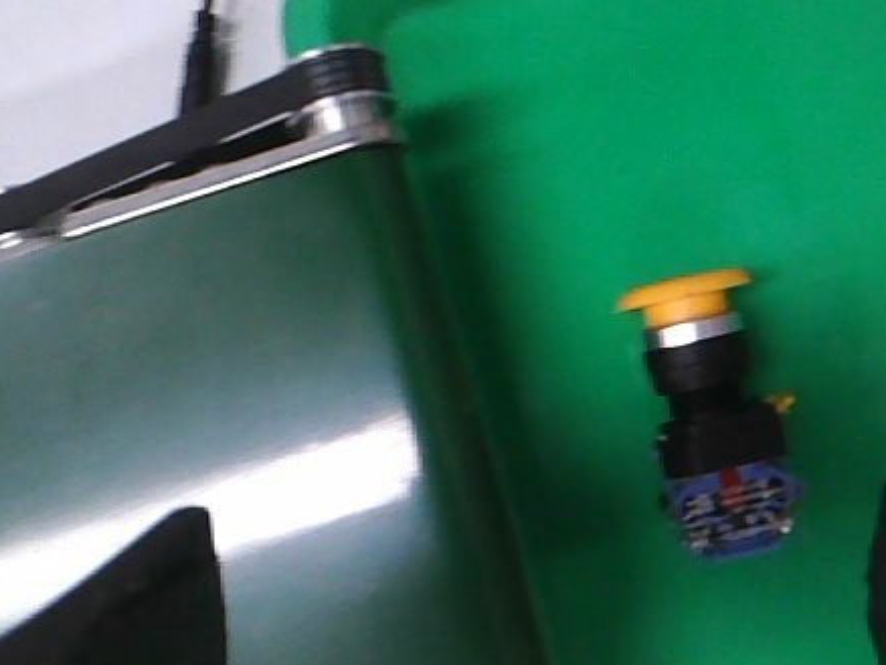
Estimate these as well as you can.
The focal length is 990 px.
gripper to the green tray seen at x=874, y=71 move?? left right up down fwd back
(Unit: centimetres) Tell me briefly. About 9.9 centimetres right, 2.9 centimetres up and 21.6 centimetres forward.
